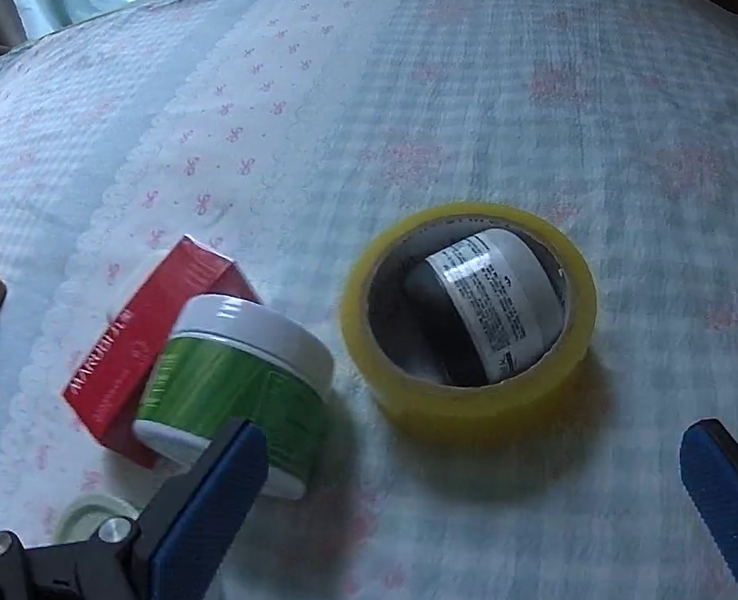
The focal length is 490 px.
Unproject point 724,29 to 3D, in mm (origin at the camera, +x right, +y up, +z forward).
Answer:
(336, 273, 331)

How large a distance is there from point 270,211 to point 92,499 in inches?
7.33

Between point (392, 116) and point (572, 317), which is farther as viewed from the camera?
point (392, 116)

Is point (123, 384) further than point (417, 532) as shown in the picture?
Yes

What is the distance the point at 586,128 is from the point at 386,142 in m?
0.125

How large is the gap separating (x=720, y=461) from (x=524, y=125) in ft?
0.809

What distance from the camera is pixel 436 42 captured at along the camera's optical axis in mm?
353

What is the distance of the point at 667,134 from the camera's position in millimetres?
251

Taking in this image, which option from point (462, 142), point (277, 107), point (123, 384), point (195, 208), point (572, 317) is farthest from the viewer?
point (277, 107)

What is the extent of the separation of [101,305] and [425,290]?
8.56 inches

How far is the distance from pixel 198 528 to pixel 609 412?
0.159m

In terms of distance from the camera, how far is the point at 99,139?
1.288 feet

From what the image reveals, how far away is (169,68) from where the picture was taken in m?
0.438

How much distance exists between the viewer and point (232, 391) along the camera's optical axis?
15.8 cm

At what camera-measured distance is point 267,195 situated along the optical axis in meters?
0.293

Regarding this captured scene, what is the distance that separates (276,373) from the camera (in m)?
0.166

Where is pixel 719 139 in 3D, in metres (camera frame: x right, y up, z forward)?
(0.220, 0.105, 0.242)

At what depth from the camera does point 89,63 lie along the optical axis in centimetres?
52.6

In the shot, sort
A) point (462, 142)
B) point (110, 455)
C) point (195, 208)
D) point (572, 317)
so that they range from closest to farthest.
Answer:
1. point (572, 317)
2. point (110, 455)
3. point (462, 142)
4. point (195, 208)

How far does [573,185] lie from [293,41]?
0.300 m

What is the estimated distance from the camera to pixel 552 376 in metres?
0.159

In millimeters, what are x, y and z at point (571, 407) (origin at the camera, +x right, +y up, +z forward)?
(80, -44, 181)

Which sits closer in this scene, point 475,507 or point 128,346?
point 475,507
